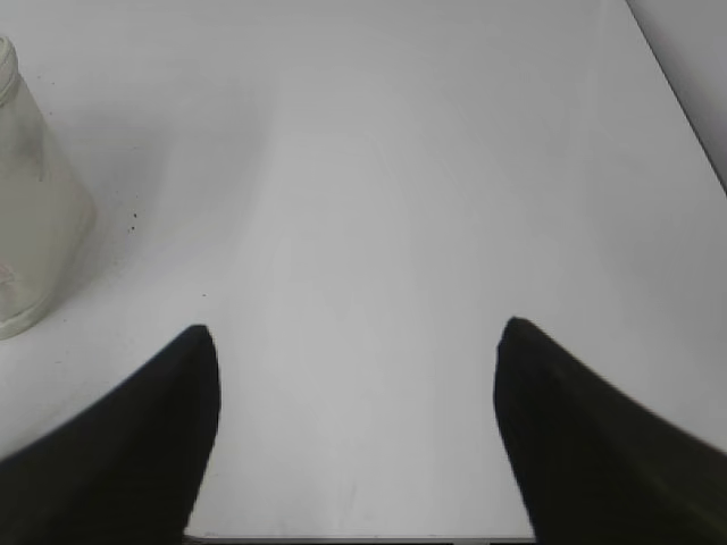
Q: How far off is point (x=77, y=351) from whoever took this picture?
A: That's 35.5 cm.
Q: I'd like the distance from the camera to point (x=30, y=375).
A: The camera is 34.6 cm from point (x=30, y=375).
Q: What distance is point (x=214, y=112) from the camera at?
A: Approximately 48.1 cm.
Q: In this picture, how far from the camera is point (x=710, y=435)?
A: Point (x=710, y=435) sits about 32.1 cm away.
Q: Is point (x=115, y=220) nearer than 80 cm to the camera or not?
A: Yes.
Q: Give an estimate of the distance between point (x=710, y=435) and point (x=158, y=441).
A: 33.5 cm
